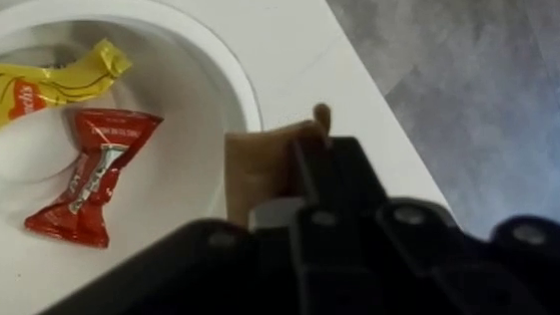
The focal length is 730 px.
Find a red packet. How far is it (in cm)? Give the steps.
Position in the image: (113, 131)
Opposite edges: (64, 239), (118, 111)
Size in the image = sqrt((118 - 64)**2 + (239 - 111)**2) = 139 px
Actual size ~ 6.0 cm
Distance from the camera = focal length * actual size / size in the image = 730 * 6.0 / 139 = 31.5 cm
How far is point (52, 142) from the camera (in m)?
0.301
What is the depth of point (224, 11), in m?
0.315
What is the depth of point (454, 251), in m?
0.116
